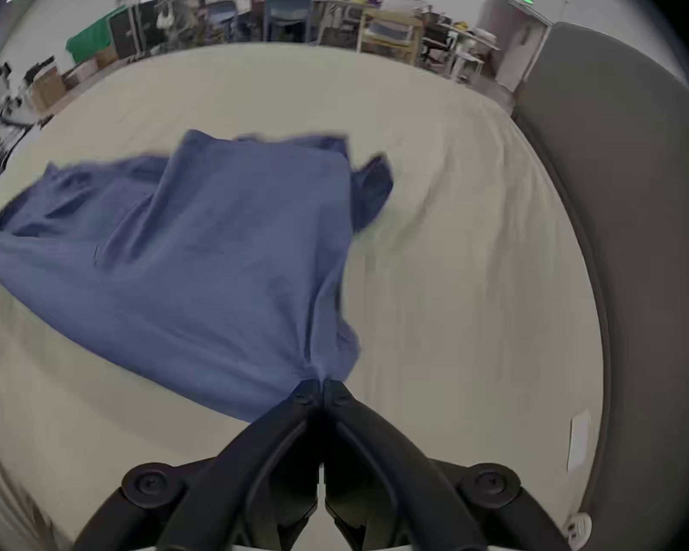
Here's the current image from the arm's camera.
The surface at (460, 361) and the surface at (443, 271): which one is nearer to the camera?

the surface at (460, 361)

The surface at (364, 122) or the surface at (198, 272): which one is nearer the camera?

the surface at (198, 272)

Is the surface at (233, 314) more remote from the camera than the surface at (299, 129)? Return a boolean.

false

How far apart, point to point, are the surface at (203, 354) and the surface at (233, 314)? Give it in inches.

1.3 inches

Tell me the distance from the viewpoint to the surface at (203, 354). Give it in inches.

5.3 inches

